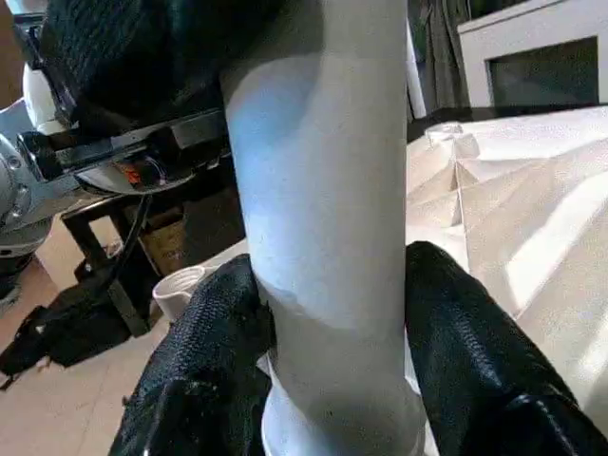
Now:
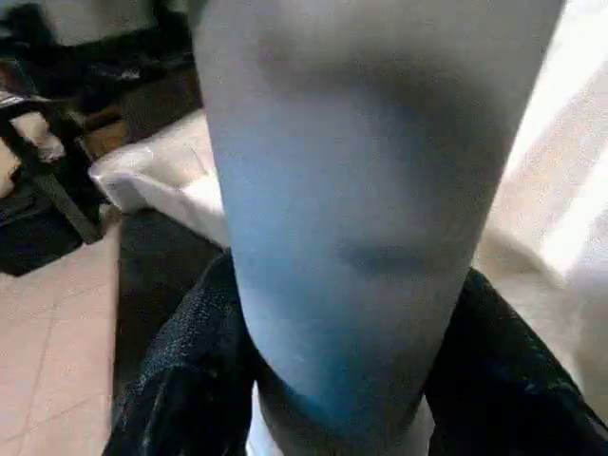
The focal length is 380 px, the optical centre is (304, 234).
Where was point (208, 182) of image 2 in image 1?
hidden
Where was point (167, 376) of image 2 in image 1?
on the gripper
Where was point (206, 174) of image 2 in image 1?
hidden
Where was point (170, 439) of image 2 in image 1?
out of view
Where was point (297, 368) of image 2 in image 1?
out of view
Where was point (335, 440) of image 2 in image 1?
out of view
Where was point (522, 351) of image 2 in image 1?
on the gripper
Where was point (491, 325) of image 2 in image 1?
on the gripper
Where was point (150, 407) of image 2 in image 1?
on the gripper
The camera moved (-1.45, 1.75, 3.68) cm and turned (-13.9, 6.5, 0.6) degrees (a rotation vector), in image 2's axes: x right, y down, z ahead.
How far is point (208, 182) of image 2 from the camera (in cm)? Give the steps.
Match in image 1: hidden, so can't triangulate
Depth by eye ≈ 25.7 cm
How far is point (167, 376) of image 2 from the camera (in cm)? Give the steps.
Match in image 1: it moves with the camera, so can't triangulate
Depth by eye ≈ 6.1 cm
